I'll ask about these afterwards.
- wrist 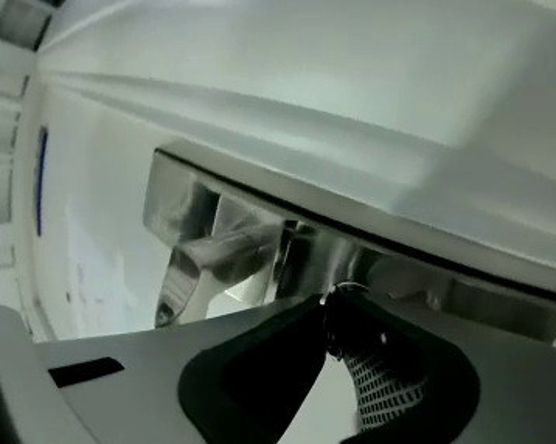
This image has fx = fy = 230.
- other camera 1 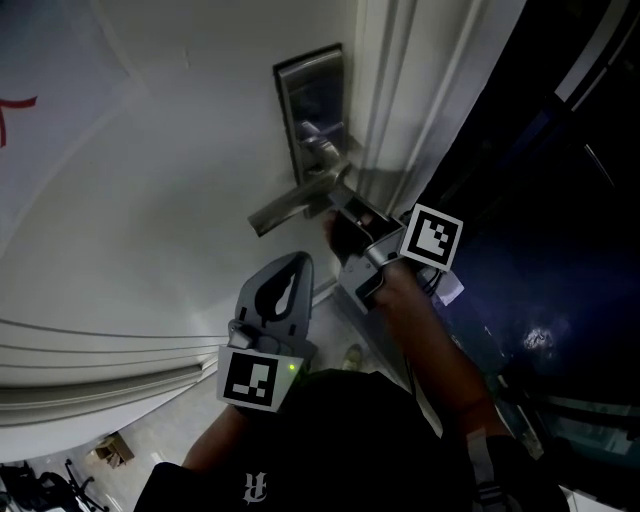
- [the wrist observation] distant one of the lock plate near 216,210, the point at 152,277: The point at 152,277
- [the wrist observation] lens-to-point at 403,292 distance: 111 mm
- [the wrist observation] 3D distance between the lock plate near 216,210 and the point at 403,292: 129 mm
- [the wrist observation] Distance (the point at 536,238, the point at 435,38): 94 mm
